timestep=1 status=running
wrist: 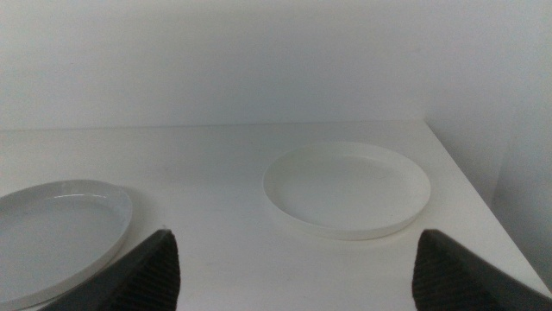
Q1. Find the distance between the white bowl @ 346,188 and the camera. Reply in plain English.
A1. Roughly 462 mm from the viewpoint.

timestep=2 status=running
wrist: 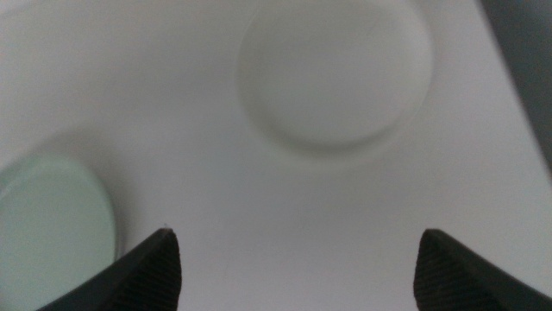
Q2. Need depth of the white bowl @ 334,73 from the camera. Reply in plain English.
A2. That's 390 mm.

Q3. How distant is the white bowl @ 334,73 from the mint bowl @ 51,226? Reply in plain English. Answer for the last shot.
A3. approx 349 mm

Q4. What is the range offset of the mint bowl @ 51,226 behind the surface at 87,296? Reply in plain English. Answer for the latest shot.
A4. Around 356 mm, I think.

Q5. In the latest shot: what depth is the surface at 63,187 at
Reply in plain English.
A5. Its depth is about 443 mm.

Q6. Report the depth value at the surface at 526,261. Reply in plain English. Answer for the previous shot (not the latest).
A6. The surface at 526,261 sits about 355 mm away.

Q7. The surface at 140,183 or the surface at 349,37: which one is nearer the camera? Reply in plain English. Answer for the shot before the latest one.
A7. The surface at 140,183 sits closer.

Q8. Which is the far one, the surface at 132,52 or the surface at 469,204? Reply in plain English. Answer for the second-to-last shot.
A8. Farther: the surface at 132,52

